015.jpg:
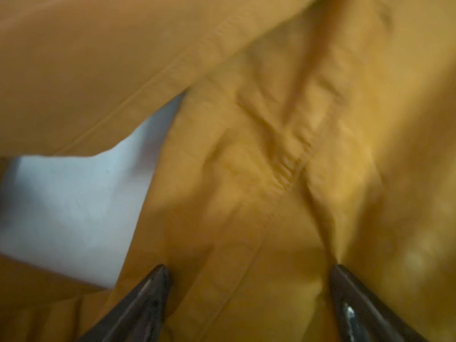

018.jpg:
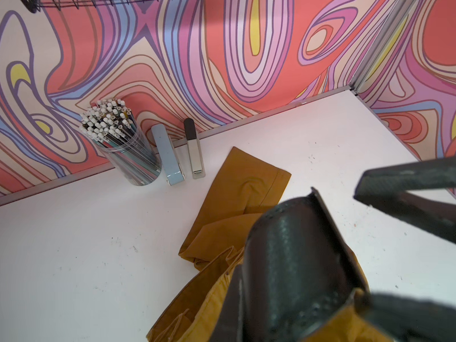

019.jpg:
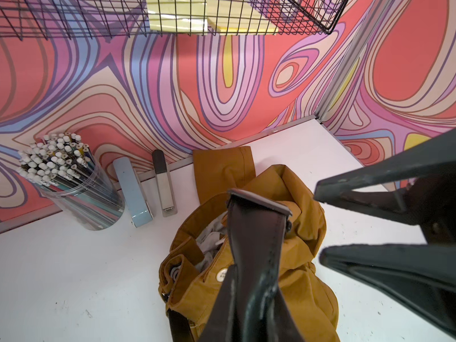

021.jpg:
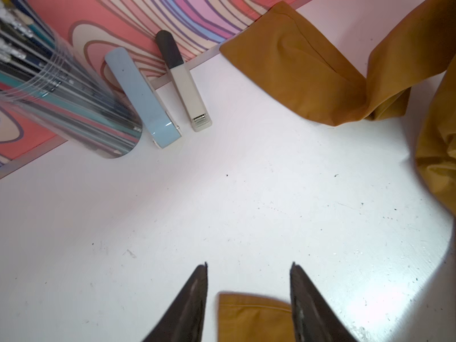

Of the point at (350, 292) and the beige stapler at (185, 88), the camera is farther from the beige stapler at (185, 88).
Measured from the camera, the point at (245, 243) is 10.6 in away.
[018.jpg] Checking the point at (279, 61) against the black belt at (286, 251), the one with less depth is the black belt at (286, 251).
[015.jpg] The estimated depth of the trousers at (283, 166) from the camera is 3.6 in.
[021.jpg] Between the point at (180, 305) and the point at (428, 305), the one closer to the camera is the point at (180, 305).
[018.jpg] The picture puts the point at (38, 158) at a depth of 18.4 in.
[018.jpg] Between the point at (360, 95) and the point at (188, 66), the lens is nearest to the point at (188, 66).
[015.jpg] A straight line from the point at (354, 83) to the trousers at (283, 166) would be 1.9 in long.
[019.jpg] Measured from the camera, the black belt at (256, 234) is 3.8 in away.
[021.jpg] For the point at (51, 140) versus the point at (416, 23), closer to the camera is the point at (416, 23).
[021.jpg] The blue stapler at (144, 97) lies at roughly 11.3 in from the camera.
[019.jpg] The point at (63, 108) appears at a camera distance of 14.0 in.
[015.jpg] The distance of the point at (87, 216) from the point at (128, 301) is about 3.1 in.
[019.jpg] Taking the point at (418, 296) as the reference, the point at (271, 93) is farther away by 19.6 in.
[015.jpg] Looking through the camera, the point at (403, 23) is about 3.3 in away.
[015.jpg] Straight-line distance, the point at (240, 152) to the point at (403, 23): 3.9 in.
